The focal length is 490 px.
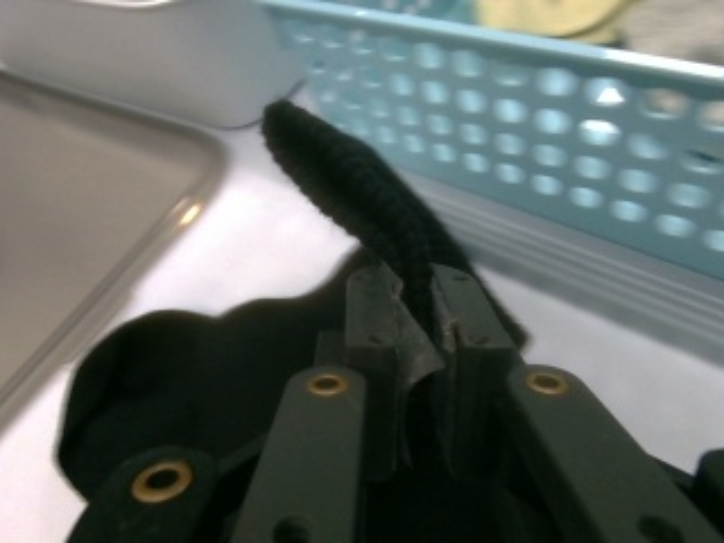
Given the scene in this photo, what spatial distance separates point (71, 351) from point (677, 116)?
24.7 cm

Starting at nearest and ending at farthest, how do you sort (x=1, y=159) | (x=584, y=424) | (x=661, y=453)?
(x=584, y=424) < (x=661, y=453) < (x=1, y=159)

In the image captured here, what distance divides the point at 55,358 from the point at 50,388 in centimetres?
1.4

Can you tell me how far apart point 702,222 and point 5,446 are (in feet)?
0.90

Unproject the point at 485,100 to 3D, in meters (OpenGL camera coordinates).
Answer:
(0.043, 0.060, -0.171)

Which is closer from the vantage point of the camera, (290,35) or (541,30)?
(290,35)

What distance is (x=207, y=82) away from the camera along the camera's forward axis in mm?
255

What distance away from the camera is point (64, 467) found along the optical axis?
0.583ft

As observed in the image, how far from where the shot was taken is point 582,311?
0.18m

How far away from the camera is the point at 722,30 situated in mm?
201

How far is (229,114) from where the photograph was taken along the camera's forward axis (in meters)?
0.27

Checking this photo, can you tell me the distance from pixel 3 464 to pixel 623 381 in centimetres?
23.8

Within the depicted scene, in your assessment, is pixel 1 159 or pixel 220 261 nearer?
pixel 220 261

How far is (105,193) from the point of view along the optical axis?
0.913ft

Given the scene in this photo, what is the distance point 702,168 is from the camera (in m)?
0.14

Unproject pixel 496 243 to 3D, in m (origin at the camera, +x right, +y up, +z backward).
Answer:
(0.056, 0.012, -0.204)

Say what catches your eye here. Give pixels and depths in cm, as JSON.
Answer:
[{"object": "light blue basket", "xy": [607, 125], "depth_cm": 15.0}, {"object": "white divided box", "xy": [130, 53], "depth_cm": 25.9}]

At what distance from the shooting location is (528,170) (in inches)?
7.34
